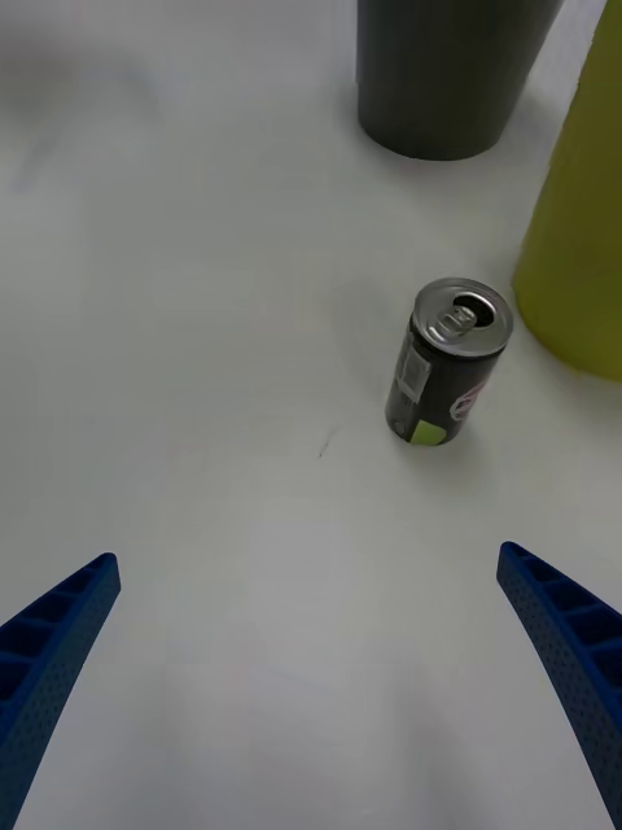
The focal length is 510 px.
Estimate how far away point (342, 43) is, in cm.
60.7
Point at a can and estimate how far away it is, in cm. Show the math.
Pixel: (450, 344)
Edge pixels: (402, 350), (489, 375)
Size in pixels = √((489 − 402)² + (375 − 350)²) = 91 px
True size ≈ 4.8 cm
Distance = focal length × true size / size in pixels = 510 × 4.8 / 91 = 26.9 cm
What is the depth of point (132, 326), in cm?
36.9
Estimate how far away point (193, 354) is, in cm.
36.0
